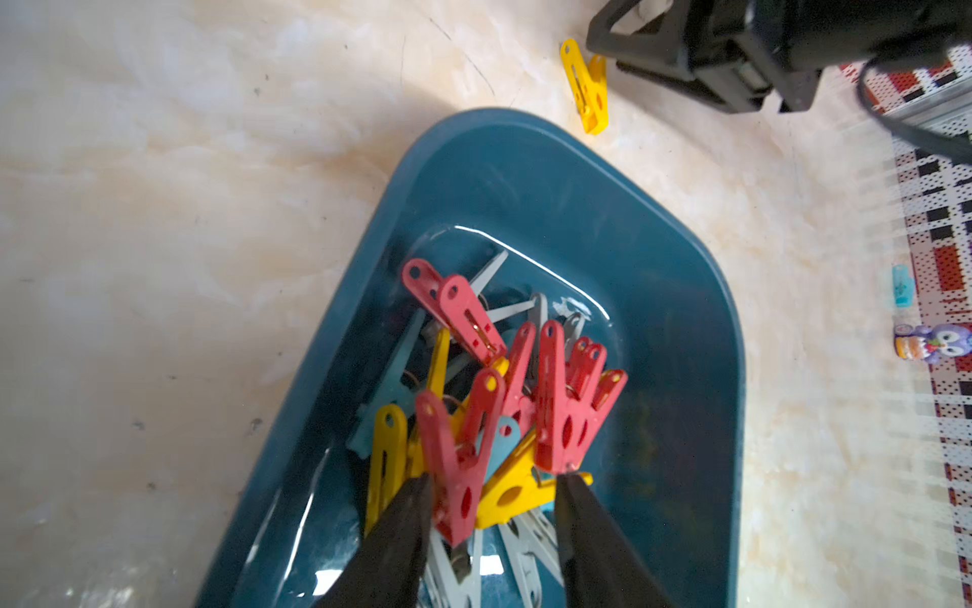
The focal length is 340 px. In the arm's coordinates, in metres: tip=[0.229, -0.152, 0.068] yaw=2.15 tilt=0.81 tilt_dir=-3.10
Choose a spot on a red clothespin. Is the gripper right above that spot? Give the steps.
Red clothespin: pixel (456, 475)
Where the gripper would land: (463, 476)
Error right in the image ≈ -0.002 m
Error up in the image ≈ 0.000 m
Image right, in the arm's axes = (cos(yaw), sin(yaw)) = (cos(2.15), sin(2.15)) = (-0.547, 0.837)
Image up, in the arm's axes = (-sin(yaw), cos(yaw)) = (-0.837, -0.547)
Move = error right × image right + error up × image up = -0.002 × (-0.547, 0.837) + 0.000 × (-0.837, -0.547) = (0.001, -0.002) m
Goal = tip + move = (0.229, -0.152) + (0.001, -0.002) = (0.230, -0.154) m
Length of the move = √(0.001² + (-0.002)²) = 0.002 m
Lined up (within 0.02 m)? 0.002 < 0.02, so yes
